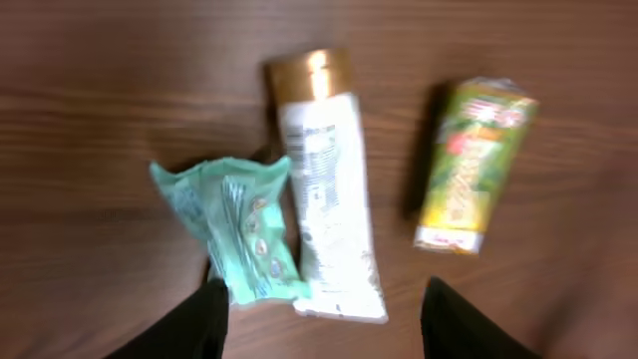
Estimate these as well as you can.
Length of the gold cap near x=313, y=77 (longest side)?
0.047 meters

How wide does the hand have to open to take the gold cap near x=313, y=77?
0.026 meters

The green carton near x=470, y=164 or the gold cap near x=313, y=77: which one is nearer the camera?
The gold cap

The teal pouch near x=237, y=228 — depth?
0.178 meters

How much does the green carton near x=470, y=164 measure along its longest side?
0.139 meters

